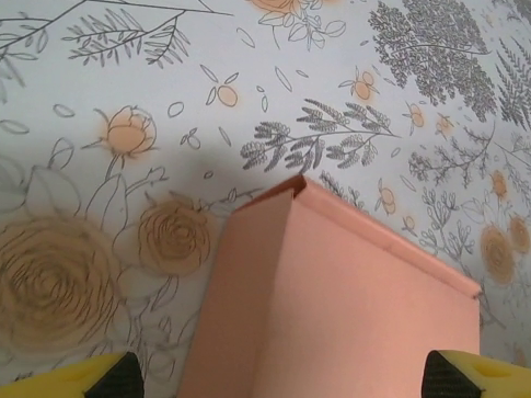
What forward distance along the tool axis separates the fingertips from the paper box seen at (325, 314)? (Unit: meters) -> 0.030 m
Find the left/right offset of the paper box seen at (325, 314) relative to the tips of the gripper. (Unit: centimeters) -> right 1.3 cm
